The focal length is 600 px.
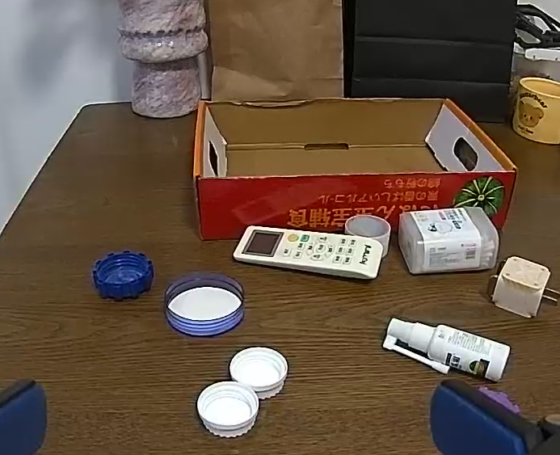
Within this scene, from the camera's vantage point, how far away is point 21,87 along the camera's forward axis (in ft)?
3.18

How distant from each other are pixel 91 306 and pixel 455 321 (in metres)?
0.31

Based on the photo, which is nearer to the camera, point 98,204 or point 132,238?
point 132,238

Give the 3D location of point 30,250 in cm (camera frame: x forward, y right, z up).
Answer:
(58.0, -25.5, -2.3)

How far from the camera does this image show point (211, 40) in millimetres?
909

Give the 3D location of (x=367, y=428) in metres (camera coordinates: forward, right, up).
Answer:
(0.396, 0.061, -0.138)

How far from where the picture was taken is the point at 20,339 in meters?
0.46

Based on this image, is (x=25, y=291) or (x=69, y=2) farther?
(x=69, y=2)

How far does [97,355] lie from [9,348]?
0.256ft

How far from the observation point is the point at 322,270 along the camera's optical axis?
53.5cm

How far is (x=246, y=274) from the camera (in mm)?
551

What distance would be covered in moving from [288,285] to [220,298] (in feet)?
0.21

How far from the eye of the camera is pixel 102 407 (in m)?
0.41

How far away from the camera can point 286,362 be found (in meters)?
0.45

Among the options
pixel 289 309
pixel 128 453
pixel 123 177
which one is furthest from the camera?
pixel 123 177

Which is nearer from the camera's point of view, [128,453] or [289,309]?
[128,453]

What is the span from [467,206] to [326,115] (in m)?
0.25

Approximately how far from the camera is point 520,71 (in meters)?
0.89

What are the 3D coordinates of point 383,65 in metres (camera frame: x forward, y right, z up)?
(0.868, 0.155, 0.240)

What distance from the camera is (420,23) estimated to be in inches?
32.97

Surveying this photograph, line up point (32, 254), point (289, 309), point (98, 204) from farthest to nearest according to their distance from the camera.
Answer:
point (98, 204) → point (32, 254) → point (289, 309)

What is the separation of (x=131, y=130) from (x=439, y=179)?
1.545ft

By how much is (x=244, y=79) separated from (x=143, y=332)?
54.6 centimetres
